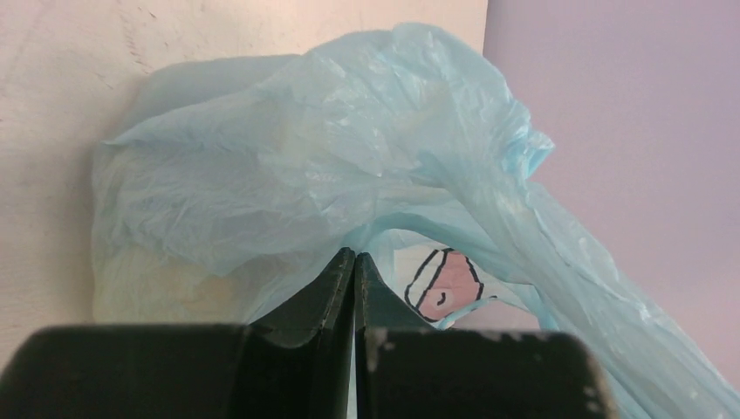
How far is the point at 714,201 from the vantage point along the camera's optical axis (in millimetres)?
579

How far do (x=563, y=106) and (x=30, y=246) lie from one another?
76.1 cm

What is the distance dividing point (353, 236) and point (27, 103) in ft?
0.593

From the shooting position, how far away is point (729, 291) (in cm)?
57.4

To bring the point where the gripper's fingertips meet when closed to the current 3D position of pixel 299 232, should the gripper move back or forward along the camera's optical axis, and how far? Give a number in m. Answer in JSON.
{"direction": "forward", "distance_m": 0.035}

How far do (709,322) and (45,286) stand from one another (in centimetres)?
82.3

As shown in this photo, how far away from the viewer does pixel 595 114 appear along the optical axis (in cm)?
66.2

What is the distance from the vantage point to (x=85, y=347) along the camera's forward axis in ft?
0.107

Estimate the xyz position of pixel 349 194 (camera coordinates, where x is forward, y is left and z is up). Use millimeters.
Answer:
(180, 9, 10)

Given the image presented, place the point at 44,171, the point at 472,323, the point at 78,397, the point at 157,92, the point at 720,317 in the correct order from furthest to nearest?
the point at 472,323 → the point at 720,317 → the point at 157,92 → the point at 44,171 → the point at 78,397

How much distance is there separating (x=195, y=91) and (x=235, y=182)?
0.257 ft

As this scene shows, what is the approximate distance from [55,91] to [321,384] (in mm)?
227

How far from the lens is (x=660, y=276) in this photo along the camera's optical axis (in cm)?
62.0

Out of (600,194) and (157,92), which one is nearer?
(157,92)

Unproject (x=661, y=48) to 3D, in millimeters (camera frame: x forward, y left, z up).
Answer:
(608, -478, 270)

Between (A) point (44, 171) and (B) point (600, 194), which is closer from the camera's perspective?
(A) point (44, 171)

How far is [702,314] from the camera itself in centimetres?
59.2

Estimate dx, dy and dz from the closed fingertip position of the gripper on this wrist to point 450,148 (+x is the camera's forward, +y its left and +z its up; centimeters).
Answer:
(3.0, -4.4, 4.8)

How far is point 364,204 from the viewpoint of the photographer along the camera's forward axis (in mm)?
178

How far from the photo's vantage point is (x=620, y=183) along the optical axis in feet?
2.116

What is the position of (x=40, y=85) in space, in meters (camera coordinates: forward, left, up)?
(0.194, 0.170, 0.067)

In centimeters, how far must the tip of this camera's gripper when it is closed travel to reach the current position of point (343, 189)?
4.3

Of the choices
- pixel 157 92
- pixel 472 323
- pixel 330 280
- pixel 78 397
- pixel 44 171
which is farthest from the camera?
pixel 472 323

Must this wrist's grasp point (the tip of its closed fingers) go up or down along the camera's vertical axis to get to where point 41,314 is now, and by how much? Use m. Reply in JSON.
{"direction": "down", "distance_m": 0.038}

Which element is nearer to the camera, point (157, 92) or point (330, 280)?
point (330, 280)

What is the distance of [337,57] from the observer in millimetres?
189

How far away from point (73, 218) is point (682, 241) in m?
0.782
